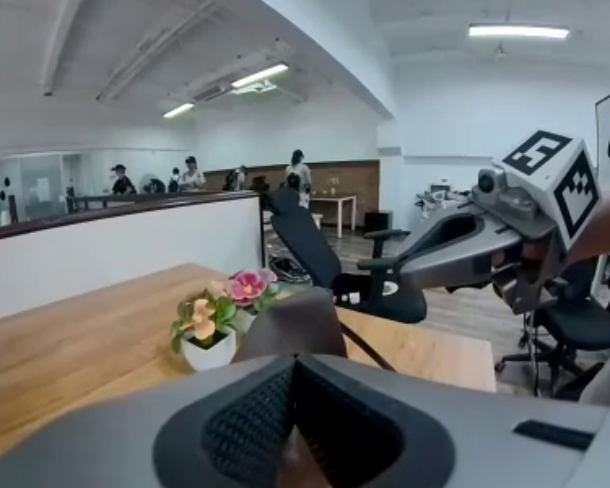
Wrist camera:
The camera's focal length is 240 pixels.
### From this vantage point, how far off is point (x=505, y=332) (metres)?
Roughly 1.59 m

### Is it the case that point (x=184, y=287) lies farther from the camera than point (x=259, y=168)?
No

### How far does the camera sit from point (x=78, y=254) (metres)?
Roughly 0.59 m

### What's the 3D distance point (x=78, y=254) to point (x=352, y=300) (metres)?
Roughly 1.26 m

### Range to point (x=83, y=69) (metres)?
Roughly 2.88 m

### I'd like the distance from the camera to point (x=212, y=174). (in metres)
Roughly 5.47 m

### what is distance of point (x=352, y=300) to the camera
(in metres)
Roughly 1.36 m

